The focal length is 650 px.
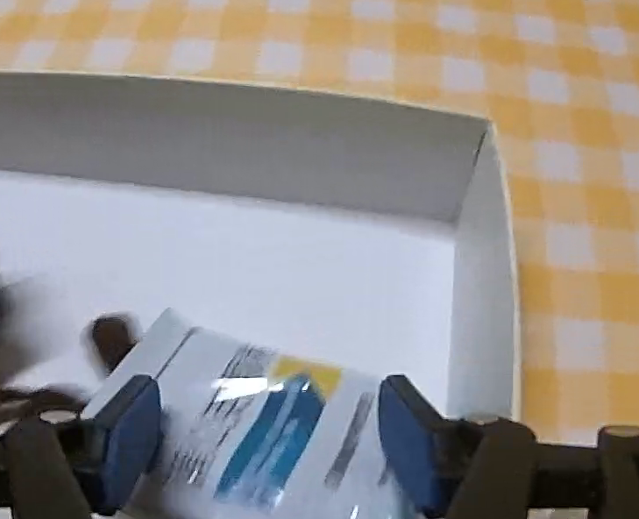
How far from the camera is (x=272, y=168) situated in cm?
21.9

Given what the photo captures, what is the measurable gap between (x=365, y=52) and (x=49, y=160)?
139mm

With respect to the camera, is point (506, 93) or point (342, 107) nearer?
point (342, 107)

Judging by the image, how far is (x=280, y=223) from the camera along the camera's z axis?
22.5cm

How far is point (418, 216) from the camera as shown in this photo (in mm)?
226

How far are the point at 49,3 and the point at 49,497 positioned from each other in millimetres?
291

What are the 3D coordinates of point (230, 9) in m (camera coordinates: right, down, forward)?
(-0.040, -0.115, 0.284)

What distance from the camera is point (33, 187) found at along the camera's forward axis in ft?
0.763

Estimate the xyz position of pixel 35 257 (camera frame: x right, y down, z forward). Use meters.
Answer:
(-0.100, 0.000, 0.216)

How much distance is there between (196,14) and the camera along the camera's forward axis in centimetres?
28.2

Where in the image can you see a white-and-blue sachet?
(268, 429)

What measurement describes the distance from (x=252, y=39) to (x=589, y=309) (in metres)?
0.178

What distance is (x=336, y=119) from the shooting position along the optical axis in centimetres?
20.1

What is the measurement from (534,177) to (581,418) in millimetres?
94

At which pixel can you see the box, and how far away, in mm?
(120, 113), 210 mm

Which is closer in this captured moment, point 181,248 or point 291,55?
point 181,248

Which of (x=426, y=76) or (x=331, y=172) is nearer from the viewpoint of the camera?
(x=331, y=172)

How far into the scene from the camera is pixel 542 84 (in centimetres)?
26.4

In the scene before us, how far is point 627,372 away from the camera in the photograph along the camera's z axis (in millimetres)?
201
